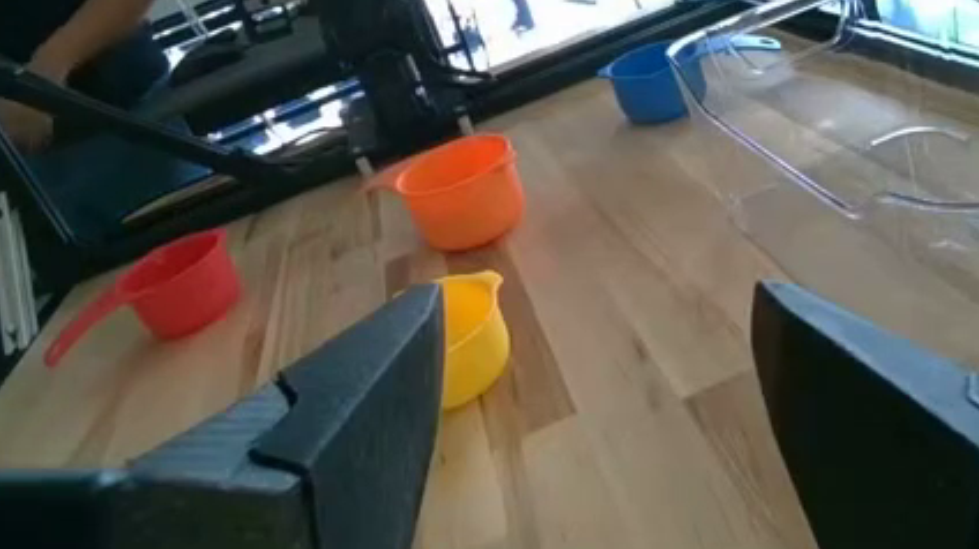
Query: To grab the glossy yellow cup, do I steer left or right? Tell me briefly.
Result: For the glossy yellow cup, it's left.
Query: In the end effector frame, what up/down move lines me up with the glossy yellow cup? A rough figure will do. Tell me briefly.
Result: Should be 14 cm down.
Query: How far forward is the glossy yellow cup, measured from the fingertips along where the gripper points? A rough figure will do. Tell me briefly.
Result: The glossy yellow cup: 22 cm.
